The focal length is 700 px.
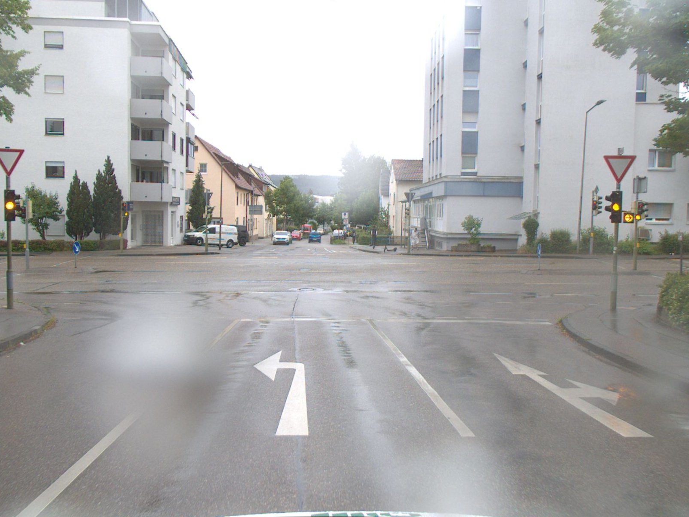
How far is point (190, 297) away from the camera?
22.4 meters

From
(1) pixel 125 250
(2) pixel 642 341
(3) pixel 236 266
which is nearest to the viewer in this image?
(2) pixel 642 341

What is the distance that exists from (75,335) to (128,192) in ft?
118

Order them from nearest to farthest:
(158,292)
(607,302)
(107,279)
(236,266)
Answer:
(607,302)
(158,292)
(107,279)
(236,266)

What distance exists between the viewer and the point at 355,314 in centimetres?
1643

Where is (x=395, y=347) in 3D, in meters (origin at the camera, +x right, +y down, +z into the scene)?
(0.80, 1.33, 11.01)

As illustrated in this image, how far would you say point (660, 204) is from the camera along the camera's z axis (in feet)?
149

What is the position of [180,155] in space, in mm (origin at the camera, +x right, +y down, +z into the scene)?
(-13470, -8078, 56827)

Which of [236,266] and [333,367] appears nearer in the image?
[333,367]

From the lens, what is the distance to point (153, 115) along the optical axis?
47683 mm

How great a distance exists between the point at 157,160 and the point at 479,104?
2382 cm

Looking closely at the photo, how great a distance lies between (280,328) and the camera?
44.3 ft

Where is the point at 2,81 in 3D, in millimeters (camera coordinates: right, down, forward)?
(-8758, -4318, 17601)

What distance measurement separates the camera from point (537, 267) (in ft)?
107

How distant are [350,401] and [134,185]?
43.8 meters

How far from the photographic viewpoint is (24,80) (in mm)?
17610

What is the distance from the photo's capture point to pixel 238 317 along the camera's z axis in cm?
1627

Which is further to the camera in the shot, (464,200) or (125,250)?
(464,200)

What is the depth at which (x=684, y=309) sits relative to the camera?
1354cm

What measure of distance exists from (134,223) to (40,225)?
316 inches

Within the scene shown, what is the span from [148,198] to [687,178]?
35.8 meters

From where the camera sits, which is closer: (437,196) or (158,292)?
(158,292)

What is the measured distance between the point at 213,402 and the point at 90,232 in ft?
133
